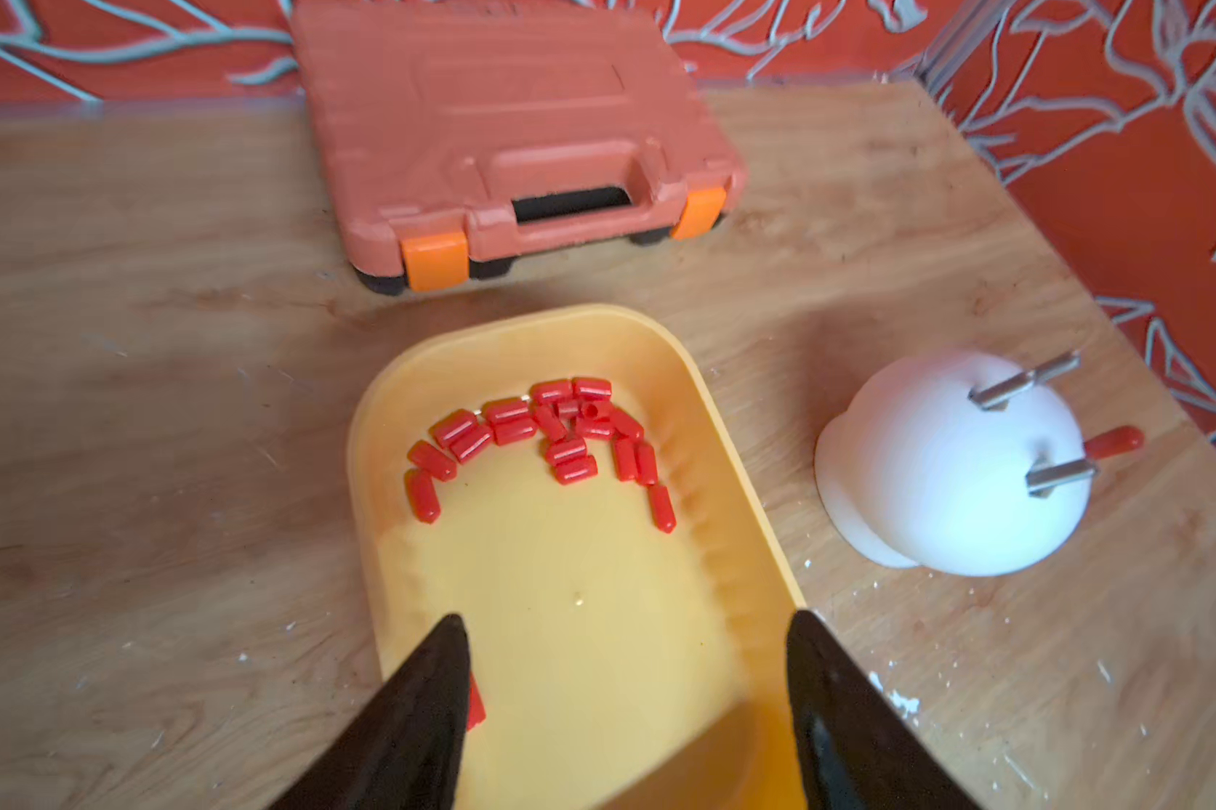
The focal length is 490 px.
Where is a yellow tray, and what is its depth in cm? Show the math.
Position in the image: (359, 459)
Opposite edges: (370, 611), (776, 543)
Apparent size = √((776 - 370)² + (611 - 543)²) = 412 px
Physical size ≈ 17.5 cm
Distance = focal length · physical size / apparent size = 490 · 17.5 / 412 = 20.8 cm
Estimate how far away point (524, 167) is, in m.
0.303
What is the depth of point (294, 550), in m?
0.233
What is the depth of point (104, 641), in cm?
20.1
